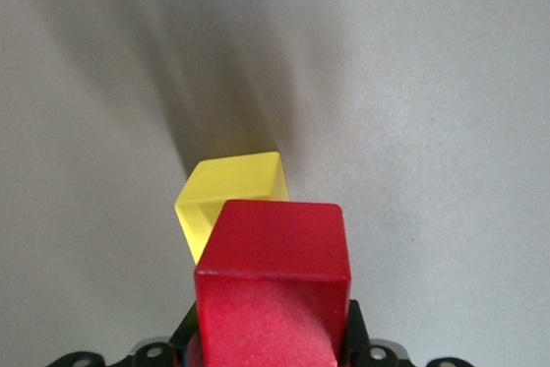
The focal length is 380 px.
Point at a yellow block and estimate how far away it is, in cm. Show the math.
Position in the image: (252, 176)
Endpoints: (181, 224), (280, 156)
Size in pixels = sqrt((280 - 181)^2 + (224 - 156)^2) = 120 px
Real size ≈ 6.6 cm
Distance from the camera = focal length * real size / size in pixels = 380 * 6.6 / 120 = 20.9 cm
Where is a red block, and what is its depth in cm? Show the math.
Position in the image: (272, 275)
Endpoints: (196, 286), (348, 294)
Size in pixels = sqrt((348 - 196)^2 + (294 - 286)^2) = 152 px
Real size ≈ 4.8 cm
Distance from the camera = focal length * real size / size in pixels = 380 * 4.8 / 152 = 12.0 cm
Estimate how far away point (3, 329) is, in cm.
31.0
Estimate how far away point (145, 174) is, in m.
0.235
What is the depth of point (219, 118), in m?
0.215
